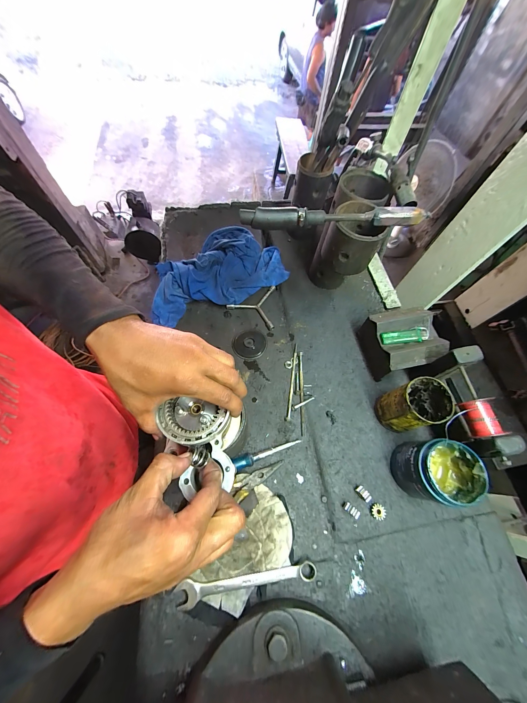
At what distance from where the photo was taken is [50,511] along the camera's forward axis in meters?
0.284

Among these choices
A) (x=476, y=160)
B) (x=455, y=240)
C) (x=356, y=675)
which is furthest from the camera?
(x=476, y=160)

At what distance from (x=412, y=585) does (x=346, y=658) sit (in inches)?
5.58

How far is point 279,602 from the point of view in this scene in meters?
0.348

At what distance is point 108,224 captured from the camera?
1962 millimetres

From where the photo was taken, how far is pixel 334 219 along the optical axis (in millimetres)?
370

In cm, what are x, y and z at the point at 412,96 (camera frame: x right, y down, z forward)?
(26.3, -44.9, 43.0)

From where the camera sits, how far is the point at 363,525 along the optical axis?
1.334ft

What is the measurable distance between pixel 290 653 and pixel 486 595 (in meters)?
0.319

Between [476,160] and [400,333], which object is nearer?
[400,333]

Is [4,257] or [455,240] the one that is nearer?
[4,257]

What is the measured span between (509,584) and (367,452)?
0.271m

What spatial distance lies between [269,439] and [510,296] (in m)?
0.855

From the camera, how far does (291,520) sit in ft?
1.329

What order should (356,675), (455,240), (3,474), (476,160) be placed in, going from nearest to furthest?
1. (3,474)
2. (356,675)
3. (455,240)
4. (476,160)

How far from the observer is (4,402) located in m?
0.232

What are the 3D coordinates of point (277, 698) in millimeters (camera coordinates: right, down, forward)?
(15, 384, 270)

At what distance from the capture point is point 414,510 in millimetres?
418

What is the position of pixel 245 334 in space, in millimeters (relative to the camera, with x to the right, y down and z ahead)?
(-41, -39, 553)

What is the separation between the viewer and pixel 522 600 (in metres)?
0.376

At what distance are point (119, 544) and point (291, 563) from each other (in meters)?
0.308

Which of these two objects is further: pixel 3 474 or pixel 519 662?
pixel 519 662

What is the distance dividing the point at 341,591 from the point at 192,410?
1.204 feet
